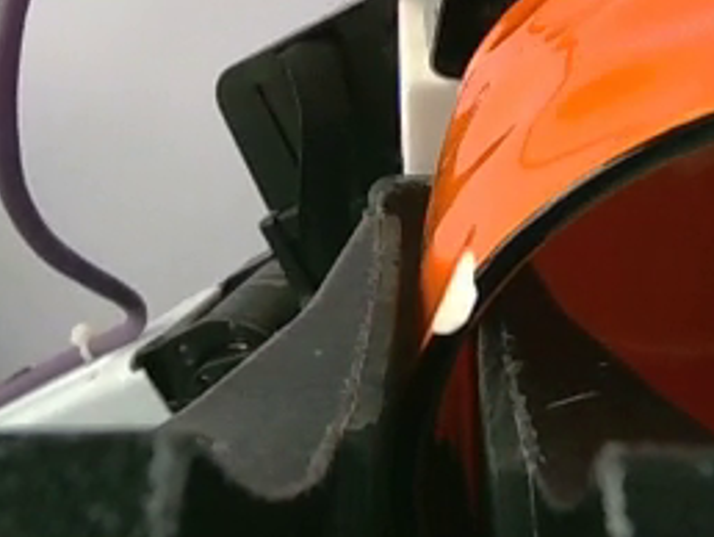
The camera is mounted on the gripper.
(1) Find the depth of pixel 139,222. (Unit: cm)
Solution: 75.7
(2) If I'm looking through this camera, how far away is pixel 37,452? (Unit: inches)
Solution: 1.4
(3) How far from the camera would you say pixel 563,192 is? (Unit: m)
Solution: 0.099
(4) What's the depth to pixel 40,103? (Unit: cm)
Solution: 74.7
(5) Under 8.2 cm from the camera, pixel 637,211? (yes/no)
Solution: no
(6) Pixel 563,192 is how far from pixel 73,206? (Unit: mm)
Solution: 698
